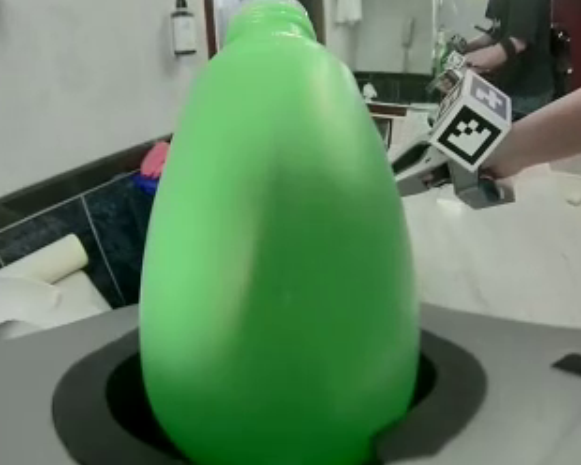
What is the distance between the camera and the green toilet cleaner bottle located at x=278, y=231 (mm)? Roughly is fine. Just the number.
56
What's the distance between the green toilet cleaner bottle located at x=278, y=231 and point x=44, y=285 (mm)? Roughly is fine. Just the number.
532
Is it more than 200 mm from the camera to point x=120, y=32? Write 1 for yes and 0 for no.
1
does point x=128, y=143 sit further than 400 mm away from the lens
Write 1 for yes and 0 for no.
1
